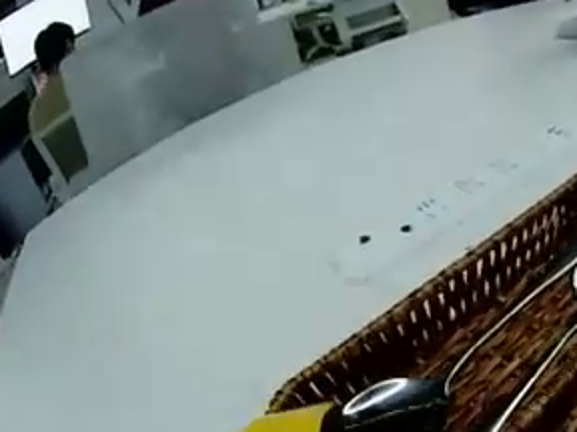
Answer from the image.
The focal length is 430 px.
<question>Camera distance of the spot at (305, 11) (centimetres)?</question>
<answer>The distance between the lens and the spot at (305, 11) is 246.6 cm.</answer>
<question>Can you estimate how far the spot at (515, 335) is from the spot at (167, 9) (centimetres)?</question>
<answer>Measured point to point, the spot at (167, 9) and the spot at (515, 335) are 87.8 cm apart.</answer>
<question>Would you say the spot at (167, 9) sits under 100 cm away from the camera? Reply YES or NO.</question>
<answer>YES</answer>
